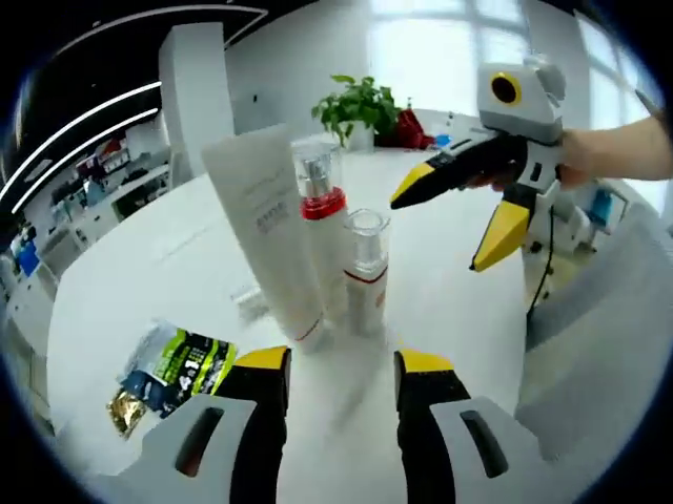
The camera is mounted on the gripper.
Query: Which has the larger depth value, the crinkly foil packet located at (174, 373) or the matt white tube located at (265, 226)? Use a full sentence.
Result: Of the crinkly foil packet located at (174, 373) and the matt white tube located at (265, 226), the camera is farther from the crinkly foil packet.
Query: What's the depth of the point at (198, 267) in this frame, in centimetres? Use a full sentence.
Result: The range from the camera to the point at (198, 267) is 31.6 cm.
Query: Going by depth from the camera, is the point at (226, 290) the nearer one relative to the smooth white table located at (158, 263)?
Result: yes
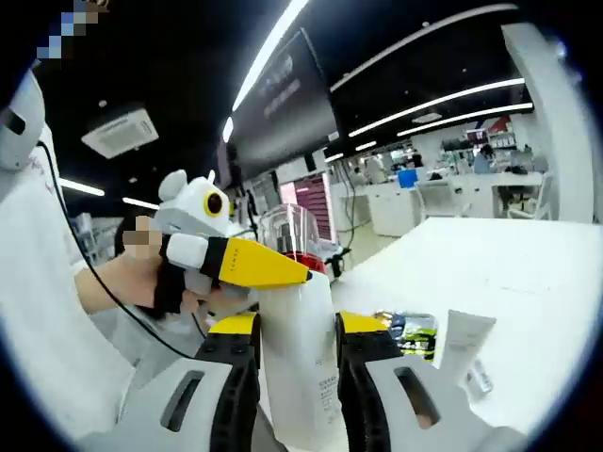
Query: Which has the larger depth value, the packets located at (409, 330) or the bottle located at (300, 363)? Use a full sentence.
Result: Of the packets located at (409, 330) and the bottle located at (300, 363), the camera is farther from the packets.
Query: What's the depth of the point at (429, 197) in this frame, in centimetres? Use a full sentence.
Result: The range from the camera to the point at (429, 197) is 172.7 cm.
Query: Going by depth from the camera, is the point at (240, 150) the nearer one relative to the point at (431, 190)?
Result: yes
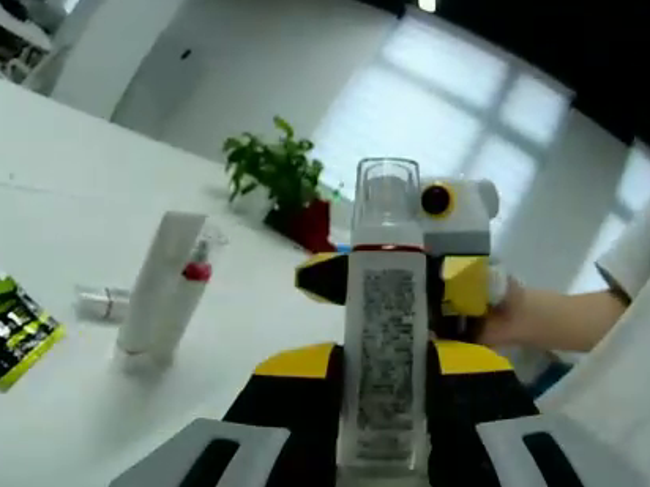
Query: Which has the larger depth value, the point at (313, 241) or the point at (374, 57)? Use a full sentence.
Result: Of the point at (313, 241) and the point at (374, 57), the camera is farther from the point at (374, 57).
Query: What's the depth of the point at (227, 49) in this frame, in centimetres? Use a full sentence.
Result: The range from the camera to the point at (227, 49) is 280.0 cm.
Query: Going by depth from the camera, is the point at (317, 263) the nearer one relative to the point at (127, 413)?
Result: yes
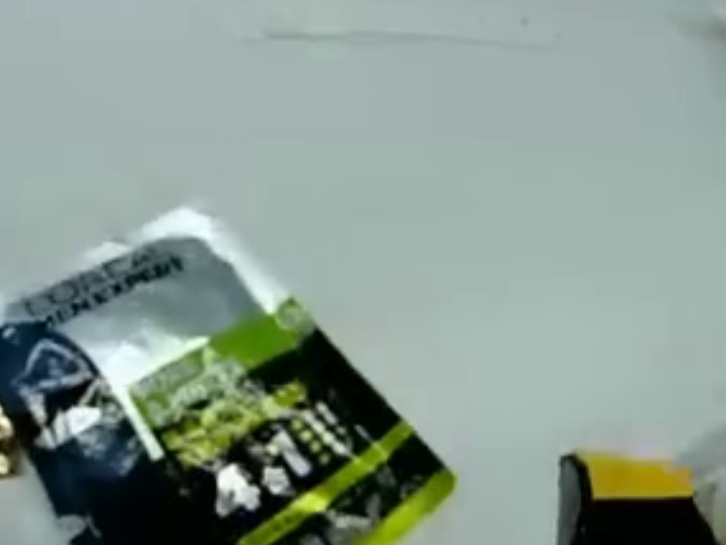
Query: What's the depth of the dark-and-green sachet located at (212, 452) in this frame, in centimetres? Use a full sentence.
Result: The range from the camera to the dark-and-green sachet located at (212, 452) is 16.7 cm.
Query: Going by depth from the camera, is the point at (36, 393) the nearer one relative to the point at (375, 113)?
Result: yes
